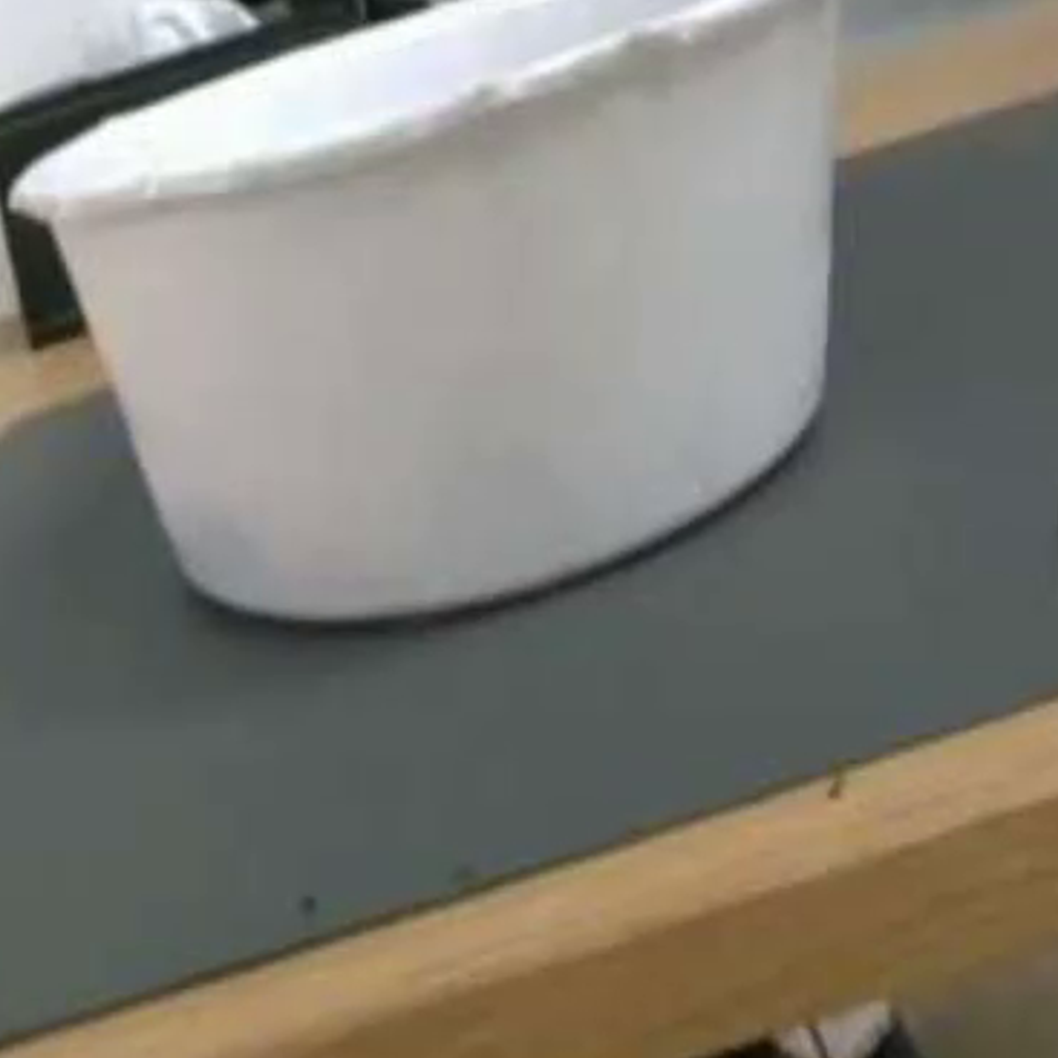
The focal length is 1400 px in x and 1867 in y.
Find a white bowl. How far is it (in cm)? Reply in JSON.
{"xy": [456, 283], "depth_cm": 29.3}
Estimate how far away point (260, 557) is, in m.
0.336
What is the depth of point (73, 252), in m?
0.332
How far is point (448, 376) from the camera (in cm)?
30.1
